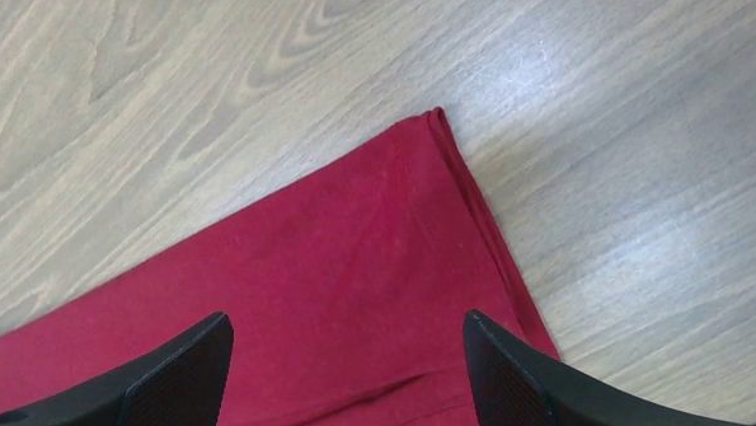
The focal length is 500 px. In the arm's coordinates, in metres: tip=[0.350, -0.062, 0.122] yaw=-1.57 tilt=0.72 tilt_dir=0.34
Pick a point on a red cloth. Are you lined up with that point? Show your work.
Red cloth: at (344, 279)
Spot straight below the gripper: (409, 255)
Offset right in the picture ≈ -0.034 m
Offset up in the picture ≈ -0.015 m
Picture right, in the arm's axes = (cos(yaw), sin(yaw)) = (cos(-1.57), sin(-1.57)) = (0.001, -1.000)
Picture up, in the arm's axes = (-sin(yaw), cos(yaw)) = (1.000, 0.001)
Move = offset right × picture right + offset up × picture up = -0.034 × (0.001, -1.000) + (-0.015) × (1.000, 0.001) = (-0.015, 0.034) m
Target = tip + move = (0.350, -0.062) + (-0.015, 0.034) = (0.335, -0.028) m
Distance to move = √((-0.015)² + 0.034²) = 0.037 m
Lined up (within 0.02 m)? 0.037 ≥ 0.02, so no
